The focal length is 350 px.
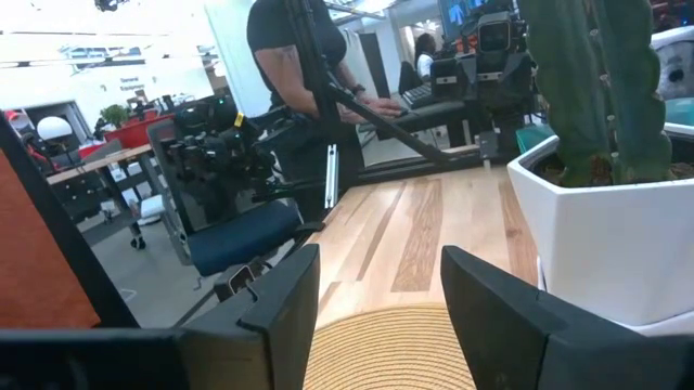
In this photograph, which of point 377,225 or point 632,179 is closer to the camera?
point 632,179

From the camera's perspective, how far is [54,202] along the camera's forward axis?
61.94 inches

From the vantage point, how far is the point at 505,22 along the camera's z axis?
51.4 centimetres

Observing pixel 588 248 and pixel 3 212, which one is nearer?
pixel 588 248

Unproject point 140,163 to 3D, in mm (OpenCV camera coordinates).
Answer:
(-2045, -340, 3437)

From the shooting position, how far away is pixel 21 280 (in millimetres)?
1415

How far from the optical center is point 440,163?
743 millimetres

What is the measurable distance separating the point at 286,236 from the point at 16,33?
433.1cm

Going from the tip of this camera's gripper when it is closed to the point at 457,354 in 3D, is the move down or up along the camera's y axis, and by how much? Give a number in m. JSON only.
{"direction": "down", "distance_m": 0.114}

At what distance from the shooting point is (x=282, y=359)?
0.067m

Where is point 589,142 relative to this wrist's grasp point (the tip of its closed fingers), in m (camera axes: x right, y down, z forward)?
(0.160, -0.057, 0.137)

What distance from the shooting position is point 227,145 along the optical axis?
81.6cm

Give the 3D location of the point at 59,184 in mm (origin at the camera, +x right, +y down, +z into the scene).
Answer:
(-2164, -96, 2602)

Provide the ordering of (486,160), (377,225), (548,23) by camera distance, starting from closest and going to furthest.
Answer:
1. (548,23)
2. (377,225)
3. (486,160)

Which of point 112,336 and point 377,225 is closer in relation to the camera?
point 112,336

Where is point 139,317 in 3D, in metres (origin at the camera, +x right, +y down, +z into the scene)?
(-1.305, 0.754, 2.177)

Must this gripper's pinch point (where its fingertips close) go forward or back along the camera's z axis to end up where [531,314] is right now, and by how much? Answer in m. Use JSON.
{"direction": "back", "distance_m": 0.046}

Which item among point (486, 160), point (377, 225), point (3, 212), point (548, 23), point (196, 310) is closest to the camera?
point (548, 23)

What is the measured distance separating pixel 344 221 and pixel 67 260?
1.602 meters

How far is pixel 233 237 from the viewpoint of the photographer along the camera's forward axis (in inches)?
61.92

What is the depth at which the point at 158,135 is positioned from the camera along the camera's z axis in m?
1.682

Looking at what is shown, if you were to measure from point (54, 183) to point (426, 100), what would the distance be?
101.47 inches

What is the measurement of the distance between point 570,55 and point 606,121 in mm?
52

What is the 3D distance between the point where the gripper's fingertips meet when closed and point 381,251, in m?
0.397

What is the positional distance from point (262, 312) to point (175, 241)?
1769mm

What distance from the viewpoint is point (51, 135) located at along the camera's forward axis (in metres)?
2.437

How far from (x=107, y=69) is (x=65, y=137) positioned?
2.045 meters
